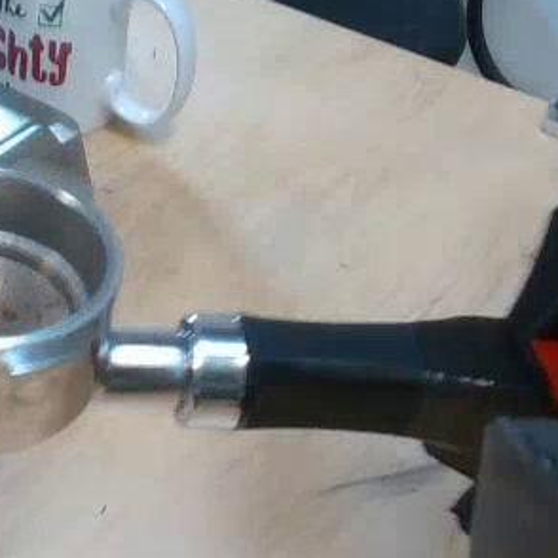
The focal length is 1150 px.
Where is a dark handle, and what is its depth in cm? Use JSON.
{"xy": [429, 382], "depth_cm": 26.4}
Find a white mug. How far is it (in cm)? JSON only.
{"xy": [23, 50], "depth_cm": 55.3}
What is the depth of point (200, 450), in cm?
43.4
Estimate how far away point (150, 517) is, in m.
0.408
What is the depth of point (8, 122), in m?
0.490
